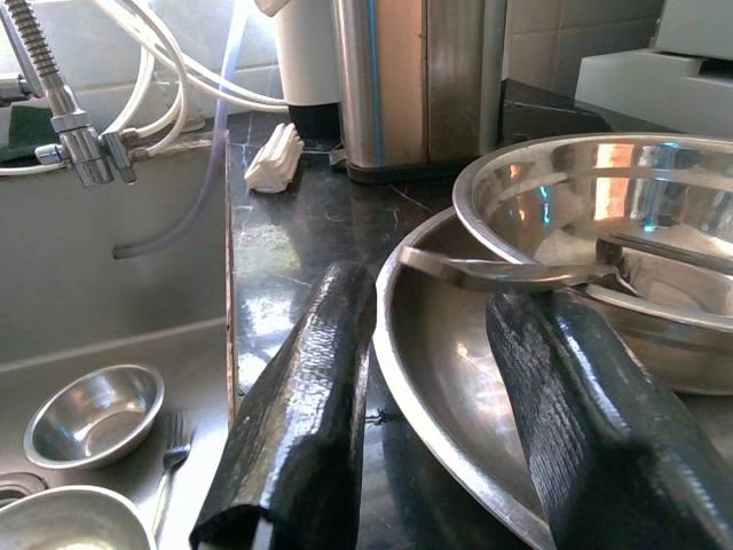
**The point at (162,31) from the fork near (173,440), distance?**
0.36 meters.

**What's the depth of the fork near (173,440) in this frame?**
0.45 meters.

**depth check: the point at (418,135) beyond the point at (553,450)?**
Yes.

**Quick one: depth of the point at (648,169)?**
0.20 meters.

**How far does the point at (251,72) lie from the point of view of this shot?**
0.48 meters.

